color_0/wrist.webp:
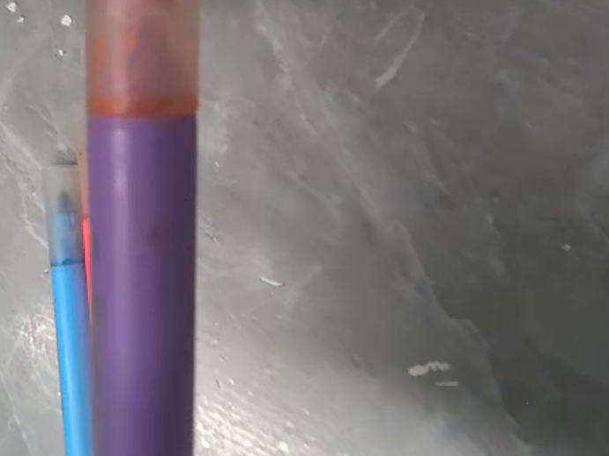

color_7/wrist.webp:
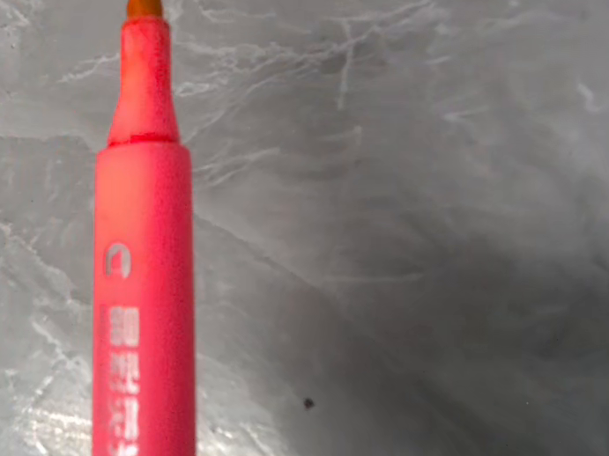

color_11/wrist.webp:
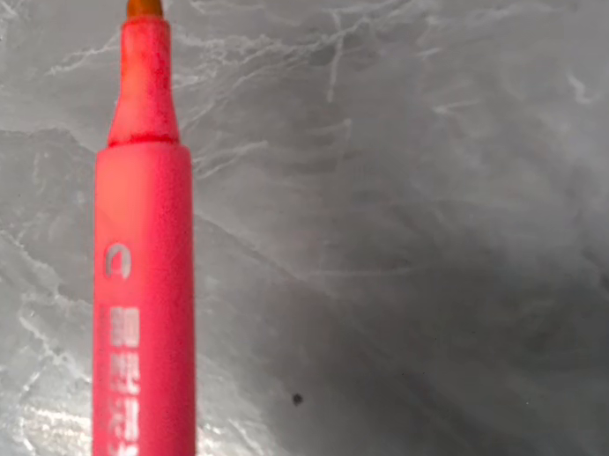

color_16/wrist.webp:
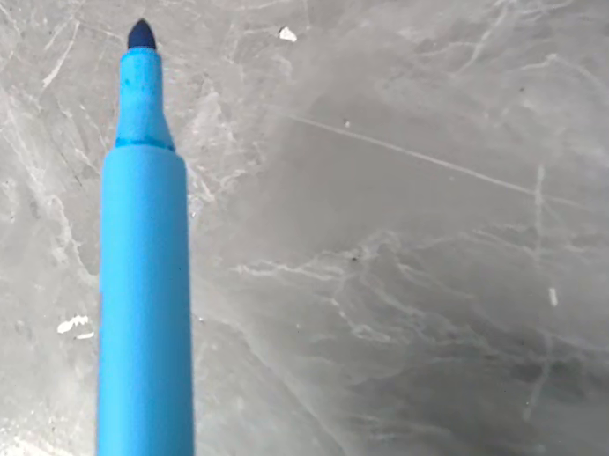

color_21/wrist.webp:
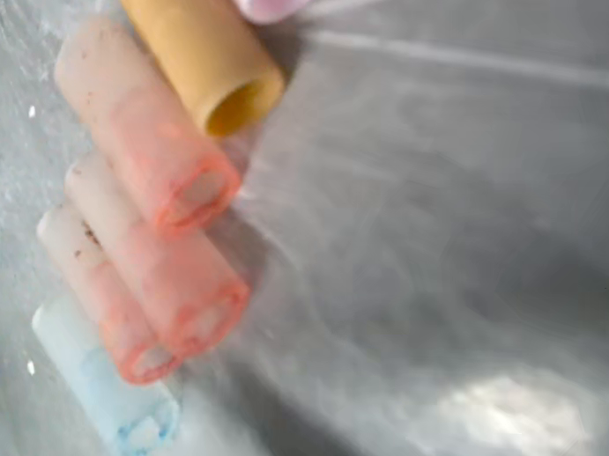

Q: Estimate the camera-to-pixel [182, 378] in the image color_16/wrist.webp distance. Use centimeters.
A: I'd say 8.1 centimeters.
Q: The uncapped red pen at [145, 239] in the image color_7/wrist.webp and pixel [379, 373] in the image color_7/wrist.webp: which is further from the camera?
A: Pixel [379, 373] in the image color_7/wrist.webp lies farther out.
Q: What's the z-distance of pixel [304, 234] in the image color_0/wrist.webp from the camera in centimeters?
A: Its depth is about 21.1 centimeters.
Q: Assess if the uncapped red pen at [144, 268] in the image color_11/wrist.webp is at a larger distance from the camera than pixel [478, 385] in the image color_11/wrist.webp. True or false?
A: False
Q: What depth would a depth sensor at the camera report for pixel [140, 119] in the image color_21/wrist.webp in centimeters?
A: 8.6 centimeters.
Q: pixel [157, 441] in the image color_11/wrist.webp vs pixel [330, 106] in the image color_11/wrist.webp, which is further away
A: Pixel [330, 106] in the image color_11/wrist.webp is more distant.
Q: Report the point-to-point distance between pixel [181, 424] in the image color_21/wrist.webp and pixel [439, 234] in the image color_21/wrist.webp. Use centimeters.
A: Looks like 6.7 centimeters.
